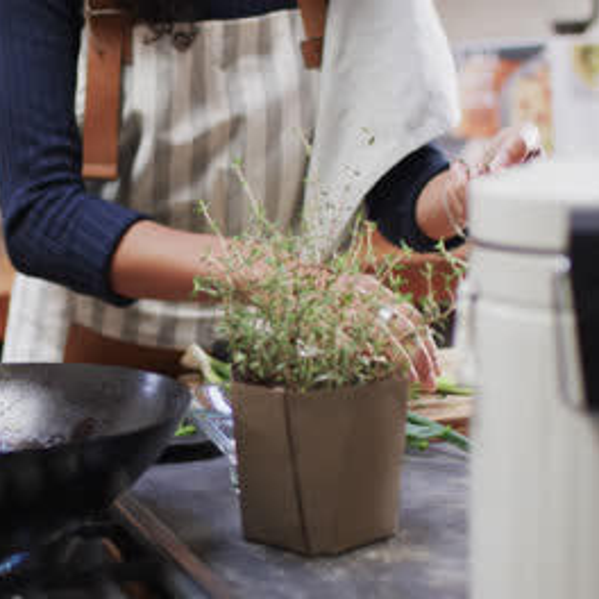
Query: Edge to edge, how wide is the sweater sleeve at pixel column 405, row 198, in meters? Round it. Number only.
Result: 0.1
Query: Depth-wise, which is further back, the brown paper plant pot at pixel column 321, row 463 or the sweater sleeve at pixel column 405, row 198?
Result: sweater sleeve
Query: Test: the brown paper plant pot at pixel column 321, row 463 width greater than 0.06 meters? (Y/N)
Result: Y
